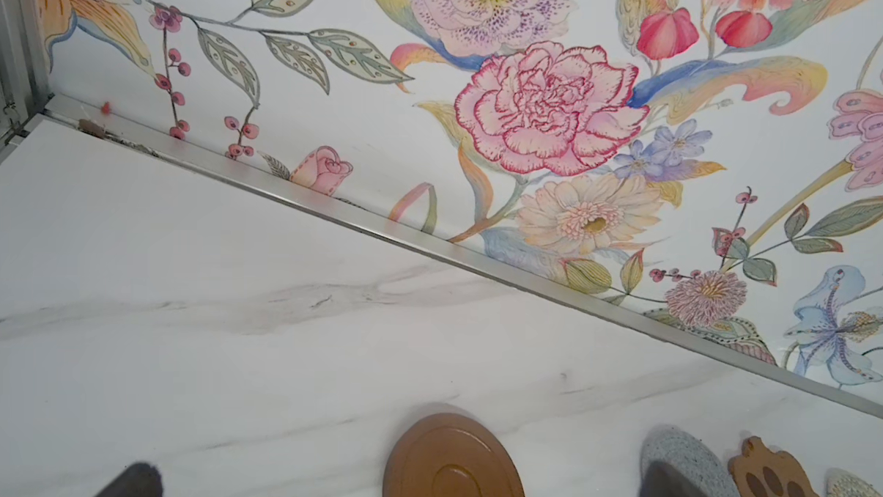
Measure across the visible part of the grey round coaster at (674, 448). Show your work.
Actual span ≈ 9.7 cm
Edges: (644, 441), (738, 491)
Span in pixels = √((738 - 644)² + (491 - 441)²) = 106 px
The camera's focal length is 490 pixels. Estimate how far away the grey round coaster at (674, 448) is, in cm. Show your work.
Depth = focal length · actual span / span in pixels = 490 · 9.7 / 106 = 44.8 cm
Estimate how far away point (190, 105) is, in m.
0.461
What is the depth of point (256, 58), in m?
0.422
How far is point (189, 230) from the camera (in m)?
0.410
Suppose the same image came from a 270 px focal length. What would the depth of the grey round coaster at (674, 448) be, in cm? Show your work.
Depth = focal length · actual span / span in pixels = 270 · 9.7 / 106 = 24.7 cm
